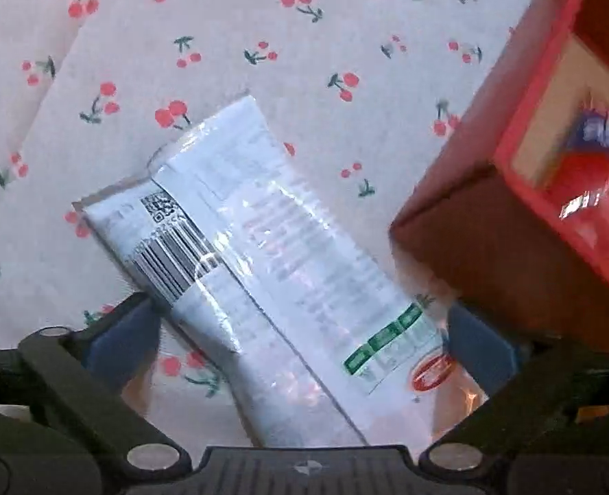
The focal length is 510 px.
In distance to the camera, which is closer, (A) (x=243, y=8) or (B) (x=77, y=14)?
(B) (x=77, y=14)

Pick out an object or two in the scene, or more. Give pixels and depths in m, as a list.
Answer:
- cherry-print cloth (103,54): 0.168 m
- red box (460,233): 0.152 m
- long white snack packet (254,267): 0.145 m

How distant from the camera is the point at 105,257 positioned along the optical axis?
15.5 centimetres

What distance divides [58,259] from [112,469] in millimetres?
106

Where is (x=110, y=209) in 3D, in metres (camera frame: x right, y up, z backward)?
(-0.059, 0.011, -0.148)

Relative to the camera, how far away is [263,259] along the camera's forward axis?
0.14m

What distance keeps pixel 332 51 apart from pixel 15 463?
18.3 centimetres

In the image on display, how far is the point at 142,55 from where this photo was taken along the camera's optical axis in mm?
173

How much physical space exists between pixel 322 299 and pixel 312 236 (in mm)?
19

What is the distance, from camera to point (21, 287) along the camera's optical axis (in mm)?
146

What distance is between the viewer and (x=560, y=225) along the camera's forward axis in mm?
122

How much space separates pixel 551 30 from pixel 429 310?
0.349 feet

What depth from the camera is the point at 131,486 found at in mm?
60

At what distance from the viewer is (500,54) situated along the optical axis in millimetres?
220

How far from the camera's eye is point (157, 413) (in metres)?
0.15

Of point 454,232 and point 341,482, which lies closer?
point 341,482

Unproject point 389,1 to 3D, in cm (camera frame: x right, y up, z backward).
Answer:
(3.9, 10.9, -20.9)

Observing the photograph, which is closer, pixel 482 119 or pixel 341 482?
pixel 341 482
